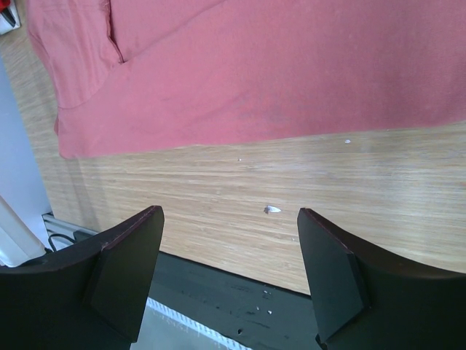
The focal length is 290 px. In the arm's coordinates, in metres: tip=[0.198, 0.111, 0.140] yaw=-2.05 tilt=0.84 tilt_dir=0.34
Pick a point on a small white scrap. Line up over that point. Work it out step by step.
Small white scrap: at (269, 209)
Going straight down, the gripper lands at: (325, 157)
Offset right in the image ≈ -0.052 m
Offset up in the image ≈ -0.065 m
Image right, in the arm's axes = (cos(yaw), sin(yaw)) = (cos(-2.05), sin(-2.05)) = (-0.461, -0.887)
Image up, in the arm's axes = (-sin(yaw), cos(yaw)) = (0.887, -0.461)
Move = offset right * image right + offset up * image up = -0.052 * (-0.461, -0.887) + (-0.065) * (0.887, -0.461) = (-0.034, 0.076) m
Target = tip + move = (0.198, 0.111) + (-0.034, 0.076) = (0.164, 0.187) m
Distance to move = sqrt((-0.034)^2 + 0.076^2) = 0.083 m
Lined up before the move (within 0.02 m)? 0.083 >= 0.02, so no
